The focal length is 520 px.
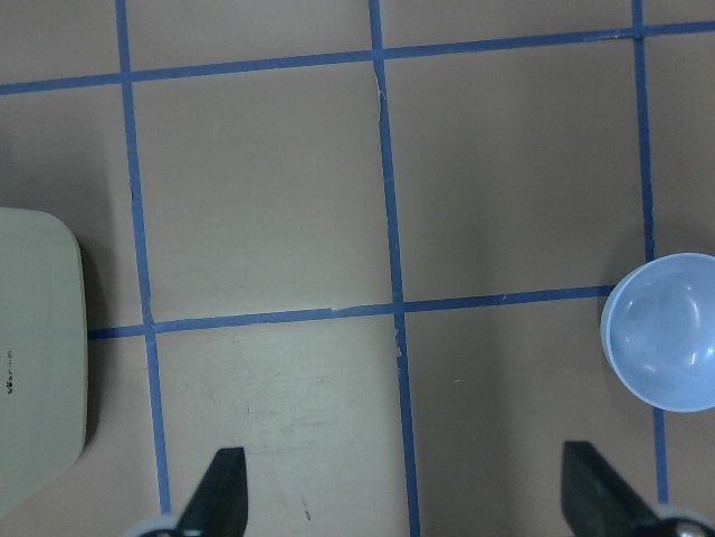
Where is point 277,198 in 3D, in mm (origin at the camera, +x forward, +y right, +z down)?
(492, -79, -68)

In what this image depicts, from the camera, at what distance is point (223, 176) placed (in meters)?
0.49

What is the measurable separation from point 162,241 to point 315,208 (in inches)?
5.89

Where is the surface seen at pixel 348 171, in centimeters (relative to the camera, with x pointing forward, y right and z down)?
(49.0, -1.2, -9.3)

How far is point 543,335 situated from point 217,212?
332 mm

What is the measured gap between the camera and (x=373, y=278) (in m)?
0.49

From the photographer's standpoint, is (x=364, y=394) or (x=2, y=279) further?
(x=364, y=394)

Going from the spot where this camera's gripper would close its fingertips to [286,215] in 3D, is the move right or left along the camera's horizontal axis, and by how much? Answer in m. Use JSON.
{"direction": "left", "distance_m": 0.083}

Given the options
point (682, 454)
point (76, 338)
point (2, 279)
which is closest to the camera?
point (2, 279)

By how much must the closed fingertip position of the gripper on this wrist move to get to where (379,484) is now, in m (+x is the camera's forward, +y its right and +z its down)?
(0.340, 0.006, 0.149)

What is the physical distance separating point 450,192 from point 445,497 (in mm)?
292

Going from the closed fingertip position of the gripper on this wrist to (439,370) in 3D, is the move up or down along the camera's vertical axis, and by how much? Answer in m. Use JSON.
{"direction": "down", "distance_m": 0.038}

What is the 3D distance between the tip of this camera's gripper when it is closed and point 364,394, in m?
0.34

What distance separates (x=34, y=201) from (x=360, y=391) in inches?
14.21

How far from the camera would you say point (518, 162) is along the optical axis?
48.7 cm

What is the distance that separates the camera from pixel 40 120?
49.2cm

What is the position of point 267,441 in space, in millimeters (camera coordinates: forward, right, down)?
(500, -90, 165)

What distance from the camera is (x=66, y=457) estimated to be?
459 mm

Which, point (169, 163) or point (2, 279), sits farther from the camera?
point (169, 163)

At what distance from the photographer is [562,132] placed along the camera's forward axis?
1.593ft

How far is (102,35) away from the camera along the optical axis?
0.49 meters

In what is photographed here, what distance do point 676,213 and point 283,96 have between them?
387 mm

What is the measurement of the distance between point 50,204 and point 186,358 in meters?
0.20

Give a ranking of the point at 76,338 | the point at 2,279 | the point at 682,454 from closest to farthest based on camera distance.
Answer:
the point at 2,279 < the point at 76,338 < the point at 682,454

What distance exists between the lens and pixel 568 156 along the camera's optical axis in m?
0.49

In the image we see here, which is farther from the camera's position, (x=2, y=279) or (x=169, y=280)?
(x=169, y=280)

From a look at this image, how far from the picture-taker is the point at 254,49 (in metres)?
0.49
